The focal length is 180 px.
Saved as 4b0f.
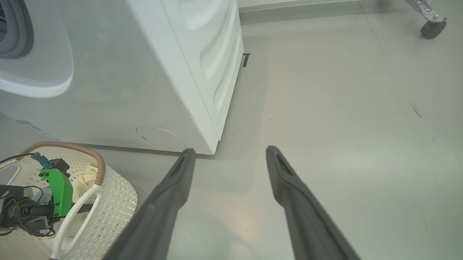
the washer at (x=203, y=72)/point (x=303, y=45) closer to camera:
washer at (x=203, y=72)
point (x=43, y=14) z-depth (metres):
0.195
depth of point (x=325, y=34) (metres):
0.621
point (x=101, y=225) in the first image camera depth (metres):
0.287
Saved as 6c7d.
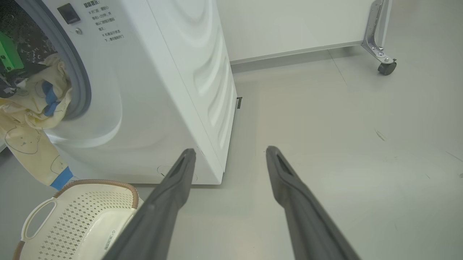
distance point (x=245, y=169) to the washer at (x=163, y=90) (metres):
0.351
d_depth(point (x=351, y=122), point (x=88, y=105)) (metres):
0.221
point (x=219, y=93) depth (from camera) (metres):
0.506
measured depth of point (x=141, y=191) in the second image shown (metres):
0.568
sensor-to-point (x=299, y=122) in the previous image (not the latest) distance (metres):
0.439
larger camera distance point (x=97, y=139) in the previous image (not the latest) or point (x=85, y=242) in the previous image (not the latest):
point (x=97, y=139) in the previous image (not the latest)
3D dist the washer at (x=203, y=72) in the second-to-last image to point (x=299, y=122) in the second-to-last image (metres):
0.265
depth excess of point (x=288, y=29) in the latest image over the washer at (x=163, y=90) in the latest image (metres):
0.465
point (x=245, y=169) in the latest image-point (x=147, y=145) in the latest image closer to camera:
point (x=147, y=145) in the latest image
